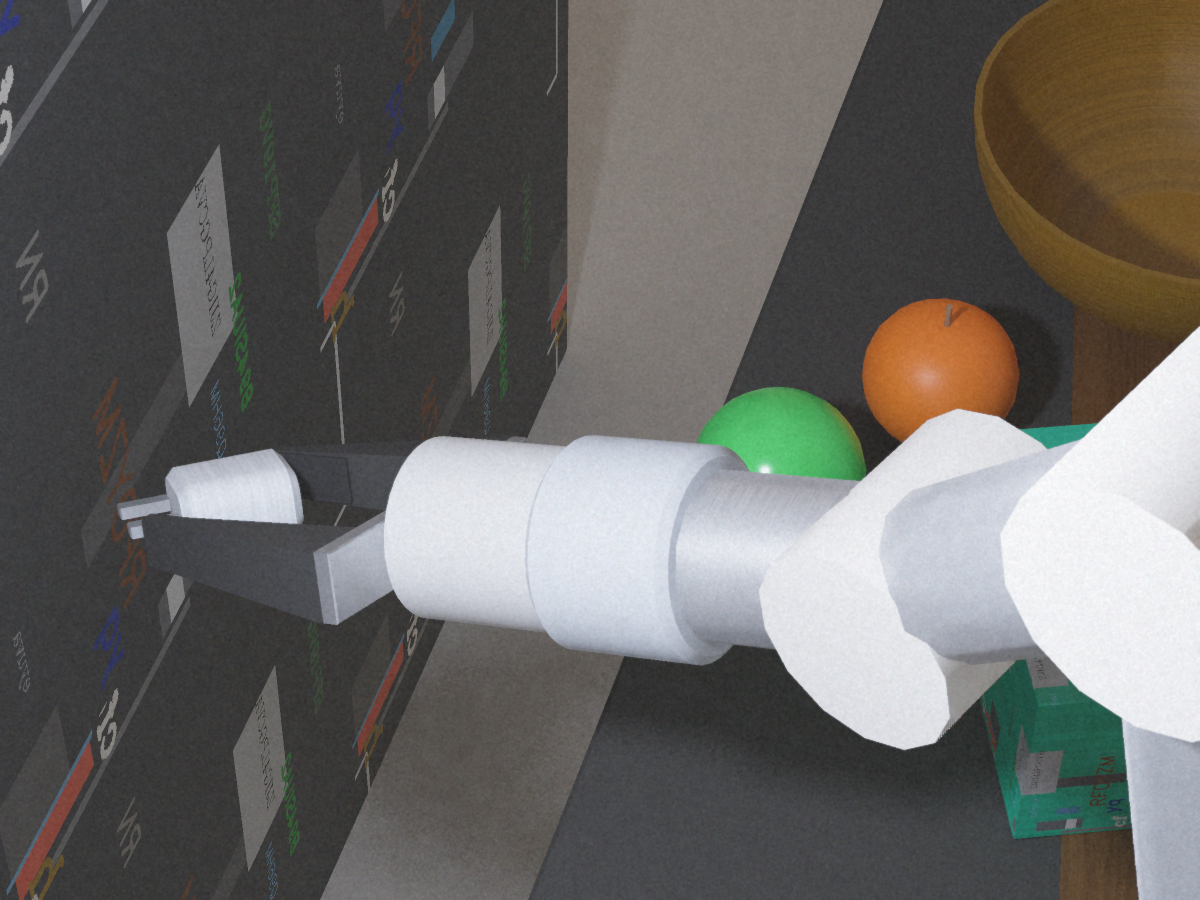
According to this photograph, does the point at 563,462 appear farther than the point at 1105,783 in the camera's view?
No

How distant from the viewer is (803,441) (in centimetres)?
115.7

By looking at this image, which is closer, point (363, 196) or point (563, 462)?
point (563, 462)

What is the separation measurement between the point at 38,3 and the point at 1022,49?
413 millimetres

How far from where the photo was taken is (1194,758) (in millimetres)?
707

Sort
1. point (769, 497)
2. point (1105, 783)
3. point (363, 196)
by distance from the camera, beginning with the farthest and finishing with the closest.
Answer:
1. point (363, 196)
2. point (1105, 783)
3. point (769, 497)

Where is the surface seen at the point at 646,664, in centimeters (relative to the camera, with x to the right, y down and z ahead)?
(1.7, 8.0, 116.8)

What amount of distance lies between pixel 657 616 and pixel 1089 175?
0.489 metres

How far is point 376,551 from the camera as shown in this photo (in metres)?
0.963

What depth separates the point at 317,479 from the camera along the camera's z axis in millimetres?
1051

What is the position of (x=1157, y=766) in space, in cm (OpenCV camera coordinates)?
(12.8, 7.2, 71.8)

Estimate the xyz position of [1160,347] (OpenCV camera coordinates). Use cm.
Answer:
(22.9, -4.2, 128.0)

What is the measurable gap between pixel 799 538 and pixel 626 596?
59 mm

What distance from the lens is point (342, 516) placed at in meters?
1.694

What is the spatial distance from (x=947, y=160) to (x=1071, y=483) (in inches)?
27.85

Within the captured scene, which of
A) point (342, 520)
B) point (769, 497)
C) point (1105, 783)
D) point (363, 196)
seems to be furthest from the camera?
point (342, 520)

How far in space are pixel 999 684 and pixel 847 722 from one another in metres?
0.225

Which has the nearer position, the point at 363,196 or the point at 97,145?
the point at 97,145

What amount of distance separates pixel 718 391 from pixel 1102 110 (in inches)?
31.48

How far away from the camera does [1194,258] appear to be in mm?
1309

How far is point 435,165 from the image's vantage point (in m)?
1.711

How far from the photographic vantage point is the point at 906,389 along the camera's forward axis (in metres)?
1.205

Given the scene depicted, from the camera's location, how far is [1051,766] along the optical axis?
1.085 m
